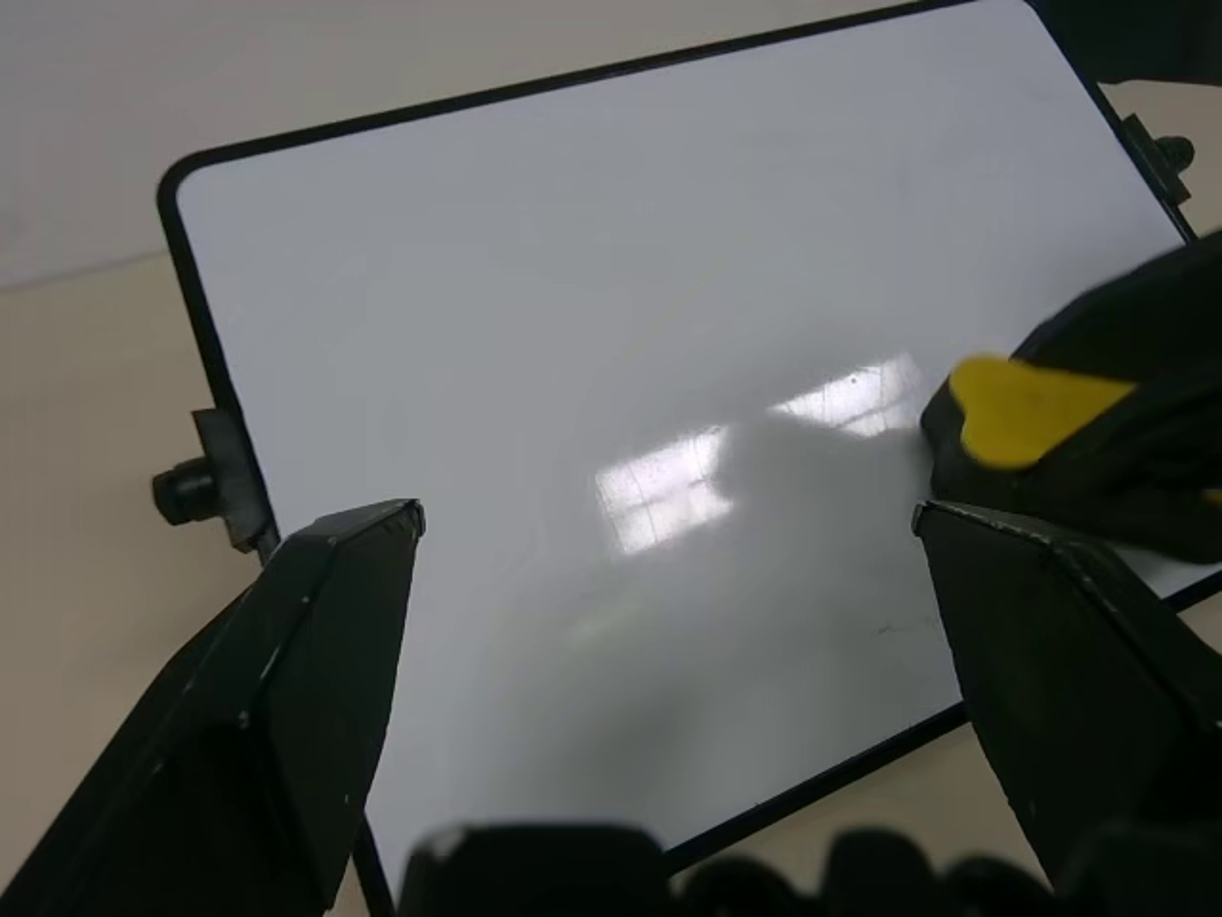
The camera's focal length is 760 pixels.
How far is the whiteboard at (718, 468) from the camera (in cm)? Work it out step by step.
Physical size ≈ 19.4 cm
Endpoints: (641, 72), (782, 790)
Size in the image = √((782 − 641)² + (790 − 72)²) = 732 px
Distance from the camera = focal length × physical size ÷ size in the image = 760 × 19.4 ÷ 732 = 20.1 cm
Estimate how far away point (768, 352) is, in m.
0.194
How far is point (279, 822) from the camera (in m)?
0.064
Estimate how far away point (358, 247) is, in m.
0.189
